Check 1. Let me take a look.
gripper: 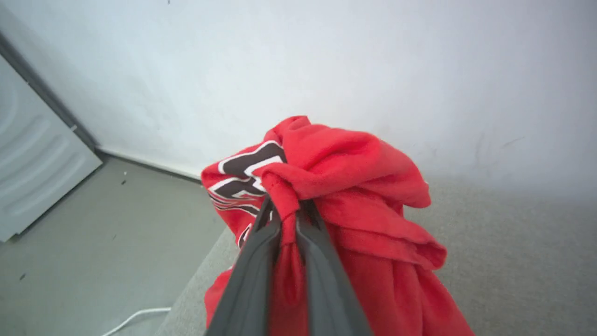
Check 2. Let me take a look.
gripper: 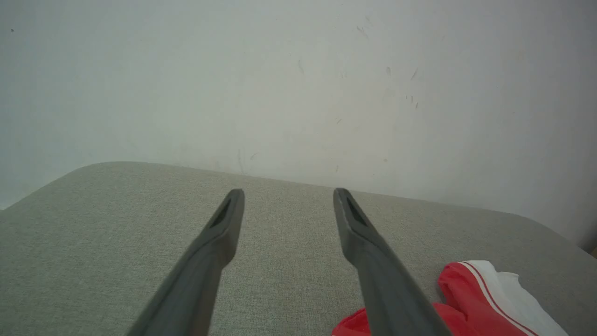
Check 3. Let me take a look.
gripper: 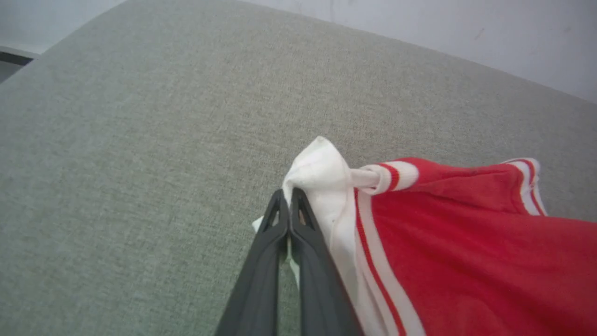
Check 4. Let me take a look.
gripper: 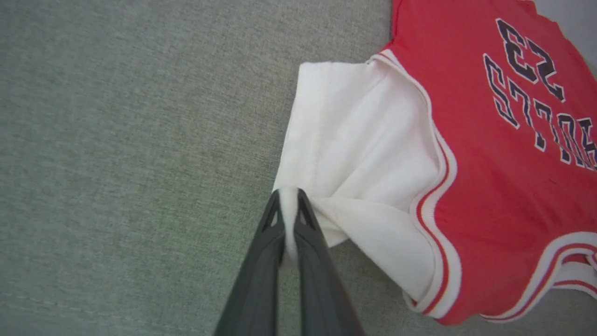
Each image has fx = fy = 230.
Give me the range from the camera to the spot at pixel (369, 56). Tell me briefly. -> That's 5.9 in.
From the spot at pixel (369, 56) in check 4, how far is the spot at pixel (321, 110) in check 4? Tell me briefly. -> I'd say 2.4 in.
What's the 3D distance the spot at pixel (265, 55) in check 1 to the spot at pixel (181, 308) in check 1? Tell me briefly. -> Approximately 14.7 in.
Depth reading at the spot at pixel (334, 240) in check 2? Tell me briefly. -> 12.3 in from the camera.
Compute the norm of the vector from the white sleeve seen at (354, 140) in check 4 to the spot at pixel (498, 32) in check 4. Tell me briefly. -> Best guess: 7.7 in.
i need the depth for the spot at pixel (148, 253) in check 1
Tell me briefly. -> 28.6 in from the camera.
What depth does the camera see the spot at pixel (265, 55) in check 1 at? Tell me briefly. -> Approximately 15.2 in.
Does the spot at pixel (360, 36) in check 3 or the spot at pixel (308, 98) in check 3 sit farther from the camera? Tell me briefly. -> The spot at pixel (360, 36) in check 3 is the more distant one.
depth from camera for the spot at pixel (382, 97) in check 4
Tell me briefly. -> It's 5.4 in away.
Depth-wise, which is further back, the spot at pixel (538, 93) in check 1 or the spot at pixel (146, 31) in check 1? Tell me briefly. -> The spot at pixel (146, 31) in check 1 lies farther out.
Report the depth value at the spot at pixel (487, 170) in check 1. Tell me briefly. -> Roughly 14.0 in from the viewpoint.
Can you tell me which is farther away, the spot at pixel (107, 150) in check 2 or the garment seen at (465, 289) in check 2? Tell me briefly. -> That would be the spot at pixel (107, 150) in check 2.
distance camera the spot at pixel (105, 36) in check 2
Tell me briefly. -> Maybe 18.7 in.
